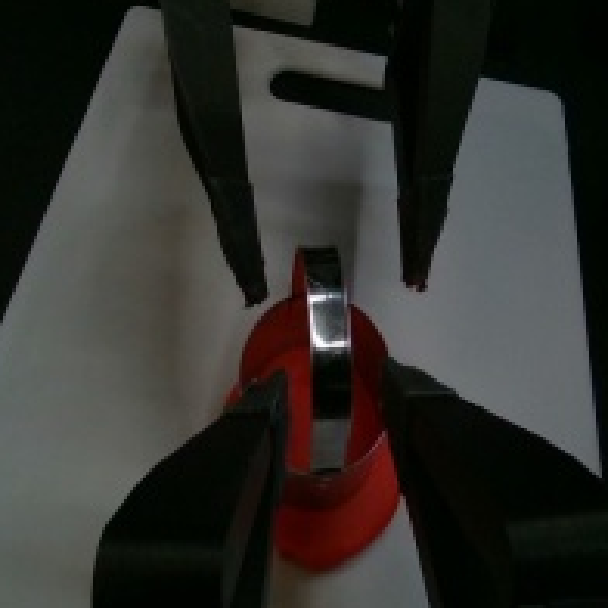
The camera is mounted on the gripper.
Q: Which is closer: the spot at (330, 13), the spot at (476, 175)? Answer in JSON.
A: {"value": "spot at (476, 175)"}
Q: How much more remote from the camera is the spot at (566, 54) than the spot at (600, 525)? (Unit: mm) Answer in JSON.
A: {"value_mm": 263}
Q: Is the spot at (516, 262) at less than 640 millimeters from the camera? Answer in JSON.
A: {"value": true}
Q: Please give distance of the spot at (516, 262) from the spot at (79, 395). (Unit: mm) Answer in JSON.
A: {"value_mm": 227}
